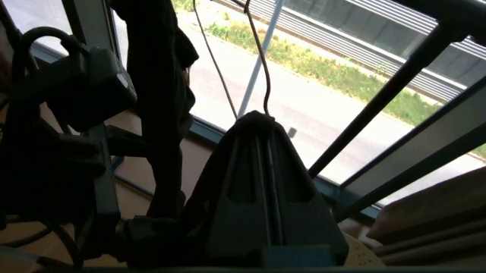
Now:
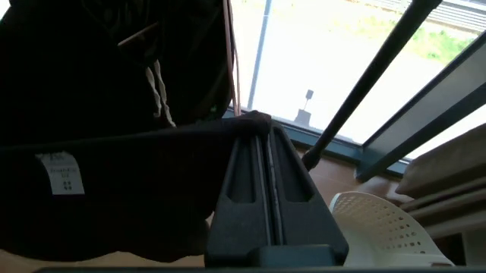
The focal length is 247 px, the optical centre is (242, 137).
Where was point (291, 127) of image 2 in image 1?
hidden
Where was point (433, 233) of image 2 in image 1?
out of view
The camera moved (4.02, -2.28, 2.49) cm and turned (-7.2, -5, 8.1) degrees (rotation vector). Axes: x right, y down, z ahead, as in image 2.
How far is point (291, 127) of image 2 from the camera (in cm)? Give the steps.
Same point in image 1: hidden, so can't triangulate
Depth by eye: about 140.0 cm
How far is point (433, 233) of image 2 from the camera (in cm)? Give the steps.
Same point in image 1: out of view, so can't triangulate
Depth by eye: about 109.8 cm
